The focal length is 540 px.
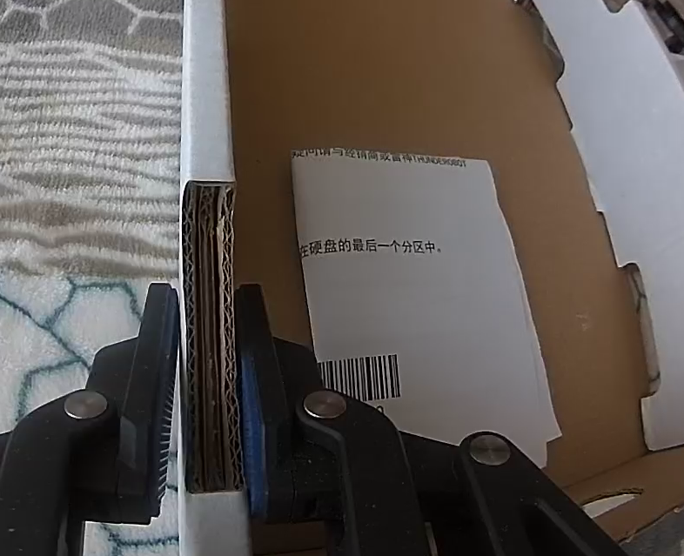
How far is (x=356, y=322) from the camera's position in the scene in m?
0.160

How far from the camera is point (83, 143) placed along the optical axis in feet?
0.519

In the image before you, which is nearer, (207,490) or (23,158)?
(207,490)

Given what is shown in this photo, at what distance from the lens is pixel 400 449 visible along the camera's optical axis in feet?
0.256

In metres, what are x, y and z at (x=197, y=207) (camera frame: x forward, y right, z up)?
(0.099, -0.027, 0.013)

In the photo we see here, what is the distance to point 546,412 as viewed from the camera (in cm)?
17.7

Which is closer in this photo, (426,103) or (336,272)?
(336,272)

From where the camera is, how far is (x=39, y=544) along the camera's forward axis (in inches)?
2.00

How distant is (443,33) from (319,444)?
20.5 centimetres

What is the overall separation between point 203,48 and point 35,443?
0.088 m

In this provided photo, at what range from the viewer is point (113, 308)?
0.147 m

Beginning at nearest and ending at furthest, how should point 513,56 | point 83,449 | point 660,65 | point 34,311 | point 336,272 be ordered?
point 83,449, point 34,311, point 336,272, point 660,65, point 513,56

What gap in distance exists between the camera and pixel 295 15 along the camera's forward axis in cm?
19.7

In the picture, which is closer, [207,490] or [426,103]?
[207,490]

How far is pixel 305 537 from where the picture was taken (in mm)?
130

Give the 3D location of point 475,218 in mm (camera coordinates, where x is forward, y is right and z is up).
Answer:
(192, 49, 20)

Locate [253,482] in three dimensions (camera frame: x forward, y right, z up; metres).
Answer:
(0.077, -0.012, -0.031)

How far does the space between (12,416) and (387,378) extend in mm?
107

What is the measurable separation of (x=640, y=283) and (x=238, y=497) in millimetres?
201

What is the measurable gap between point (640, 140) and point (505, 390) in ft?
0.394

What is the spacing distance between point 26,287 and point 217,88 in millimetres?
86

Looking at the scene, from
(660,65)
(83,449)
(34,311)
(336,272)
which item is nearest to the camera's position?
(83,449)

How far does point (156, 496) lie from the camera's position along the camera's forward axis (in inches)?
2.76
